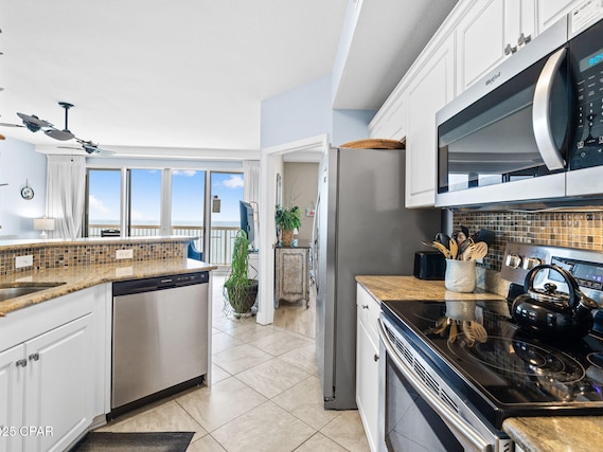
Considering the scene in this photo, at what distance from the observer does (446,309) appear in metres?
1.13

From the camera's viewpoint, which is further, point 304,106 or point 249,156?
point 249,156

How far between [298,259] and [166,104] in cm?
263

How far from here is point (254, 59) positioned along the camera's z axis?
277cm

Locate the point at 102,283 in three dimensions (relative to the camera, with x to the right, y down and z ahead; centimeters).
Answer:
(-110, 32, 173)

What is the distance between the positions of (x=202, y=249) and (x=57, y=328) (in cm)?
533

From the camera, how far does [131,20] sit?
2277mm

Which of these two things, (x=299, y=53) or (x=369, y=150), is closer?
(x=369, y=150)

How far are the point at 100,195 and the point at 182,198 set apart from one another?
177cm

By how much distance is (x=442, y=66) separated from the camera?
1.37 metres

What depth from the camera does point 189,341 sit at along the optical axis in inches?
83.5

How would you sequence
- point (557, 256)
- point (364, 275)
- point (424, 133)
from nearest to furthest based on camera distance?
point (557, 256), point (424, 133), point (364, 275)

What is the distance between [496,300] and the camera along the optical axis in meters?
1.29

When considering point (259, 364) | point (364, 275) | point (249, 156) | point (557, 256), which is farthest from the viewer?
point (249, 156)

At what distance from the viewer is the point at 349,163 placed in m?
1.88

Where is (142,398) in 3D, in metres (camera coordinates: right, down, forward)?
(-0.98, 1.08, 1.93)

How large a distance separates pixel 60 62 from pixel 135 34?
1.04m

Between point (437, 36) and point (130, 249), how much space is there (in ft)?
8.17

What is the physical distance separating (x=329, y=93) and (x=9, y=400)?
3.02 metres

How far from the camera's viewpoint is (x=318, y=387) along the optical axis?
2158mm

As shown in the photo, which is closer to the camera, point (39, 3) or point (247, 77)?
point (39, 3)

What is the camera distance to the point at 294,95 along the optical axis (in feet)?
10.9

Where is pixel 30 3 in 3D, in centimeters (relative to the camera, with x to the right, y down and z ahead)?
(-183, -150, 213)
